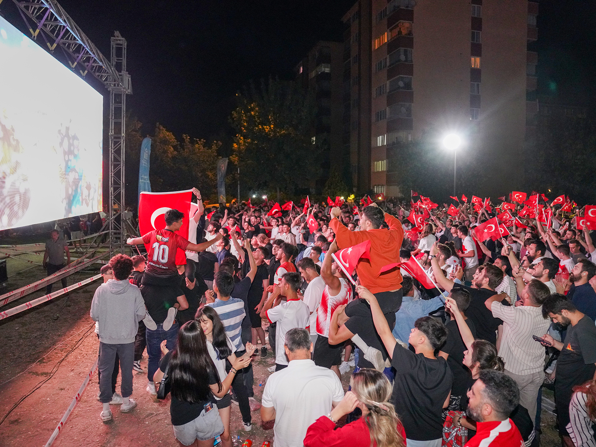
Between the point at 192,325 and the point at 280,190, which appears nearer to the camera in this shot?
the point at 192,325

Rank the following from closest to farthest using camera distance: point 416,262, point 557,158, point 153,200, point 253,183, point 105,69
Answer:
point 416,262 → point 153,200 → point 105,69 → point 557,158 → point 253,183

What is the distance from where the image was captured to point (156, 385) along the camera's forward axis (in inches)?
202

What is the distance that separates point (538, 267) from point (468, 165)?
31.7 metres

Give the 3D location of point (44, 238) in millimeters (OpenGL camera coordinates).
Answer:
(-16100, -935, -28284)

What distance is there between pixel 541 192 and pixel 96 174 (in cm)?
3443

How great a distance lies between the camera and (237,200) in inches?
1373

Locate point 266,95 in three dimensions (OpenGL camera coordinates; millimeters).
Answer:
(-3002, 12106, -41603)

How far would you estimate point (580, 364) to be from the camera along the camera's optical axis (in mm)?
4254

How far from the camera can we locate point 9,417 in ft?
18.5

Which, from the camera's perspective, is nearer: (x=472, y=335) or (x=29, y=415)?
(x=472, y=335)

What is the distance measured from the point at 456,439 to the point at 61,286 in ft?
41.2

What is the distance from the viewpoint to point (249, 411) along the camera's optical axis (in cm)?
525

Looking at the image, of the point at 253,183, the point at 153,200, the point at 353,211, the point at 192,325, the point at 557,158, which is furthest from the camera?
the point at 253,183

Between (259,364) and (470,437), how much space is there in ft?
12.9

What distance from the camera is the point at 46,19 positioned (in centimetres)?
1049

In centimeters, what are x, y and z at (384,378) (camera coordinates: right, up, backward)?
(57, -102, -285)

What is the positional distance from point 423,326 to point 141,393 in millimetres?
4592

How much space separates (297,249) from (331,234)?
150cm

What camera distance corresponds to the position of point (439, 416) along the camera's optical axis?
3.44m

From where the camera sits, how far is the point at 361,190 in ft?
159

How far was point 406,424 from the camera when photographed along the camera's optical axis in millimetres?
3430

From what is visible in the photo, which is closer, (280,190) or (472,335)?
(472,335)
